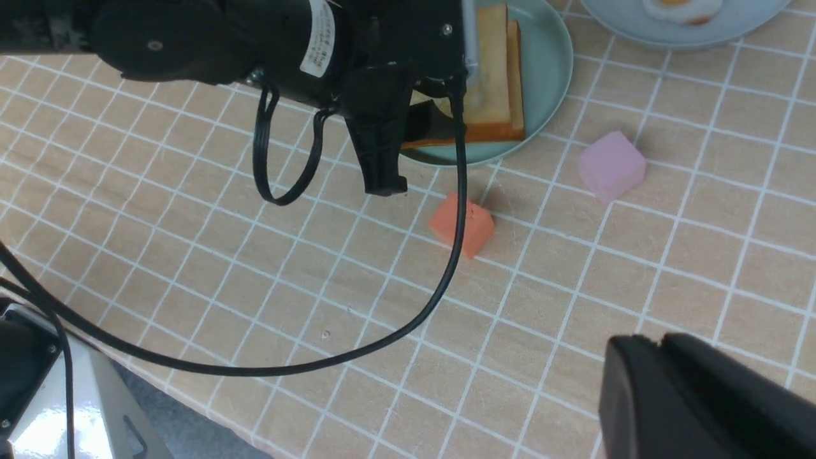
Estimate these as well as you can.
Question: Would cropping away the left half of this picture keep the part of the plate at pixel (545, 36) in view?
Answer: yes

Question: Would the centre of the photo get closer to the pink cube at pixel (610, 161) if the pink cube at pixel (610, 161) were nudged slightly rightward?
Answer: no

